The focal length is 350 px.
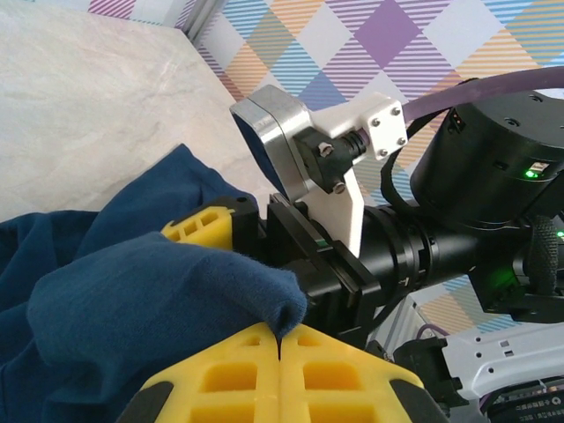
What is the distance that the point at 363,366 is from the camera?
6.8 cm

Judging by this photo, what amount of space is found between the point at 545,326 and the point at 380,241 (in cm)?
31.9

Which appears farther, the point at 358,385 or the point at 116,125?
the point at 116,125

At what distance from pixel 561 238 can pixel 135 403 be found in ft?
0.790

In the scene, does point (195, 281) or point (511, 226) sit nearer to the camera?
point (195, 281)

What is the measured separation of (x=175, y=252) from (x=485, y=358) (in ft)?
1.324

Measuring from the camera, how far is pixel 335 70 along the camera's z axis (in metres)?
0.694

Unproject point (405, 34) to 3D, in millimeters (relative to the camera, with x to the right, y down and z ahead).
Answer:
(231, -319, 614)

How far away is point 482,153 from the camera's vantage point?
0.149 meters

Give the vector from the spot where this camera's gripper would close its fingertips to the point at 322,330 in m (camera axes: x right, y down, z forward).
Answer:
(0.019, 0.015, 0.055)

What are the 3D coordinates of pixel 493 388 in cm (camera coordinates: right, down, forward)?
(24.0, 19.4, 37.8)

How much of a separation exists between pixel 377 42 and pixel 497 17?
189 millimetres

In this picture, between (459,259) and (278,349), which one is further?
(459,259)

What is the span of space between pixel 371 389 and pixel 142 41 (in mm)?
729

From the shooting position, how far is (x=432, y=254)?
0.610ft

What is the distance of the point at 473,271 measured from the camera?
0.721 feet

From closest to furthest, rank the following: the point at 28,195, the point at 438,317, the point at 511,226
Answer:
1. the point at 511,226
2. the point at 28,195
3. the point at 438,317

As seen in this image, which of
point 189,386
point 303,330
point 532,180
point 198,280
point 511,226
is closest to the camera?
point 189,386

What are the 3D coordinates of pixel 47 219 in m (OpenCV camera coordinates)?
(-0.212, 0.007, 0.317)

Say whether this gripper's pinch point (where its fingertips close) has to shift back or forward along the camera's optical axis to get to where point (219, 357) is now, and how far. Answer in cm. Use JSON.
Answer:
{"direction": "back", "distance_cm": 2.1}

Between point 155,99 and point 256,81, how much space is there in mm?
288

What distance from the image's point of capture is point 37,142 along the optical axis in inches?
15.56

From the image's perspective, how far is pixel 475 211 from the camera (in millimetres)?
166

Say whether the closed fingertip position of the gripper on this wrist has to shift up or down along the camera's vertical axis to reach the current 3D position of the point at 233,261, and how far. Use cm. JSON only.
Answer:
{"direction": "up", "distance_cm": 2.1}

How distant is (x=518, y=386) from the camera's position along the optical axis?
1.300ft

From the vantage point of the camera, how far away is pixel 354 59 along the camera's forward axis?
670mm

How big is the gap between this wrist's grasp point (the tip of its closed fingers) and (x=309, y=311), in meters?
0.047
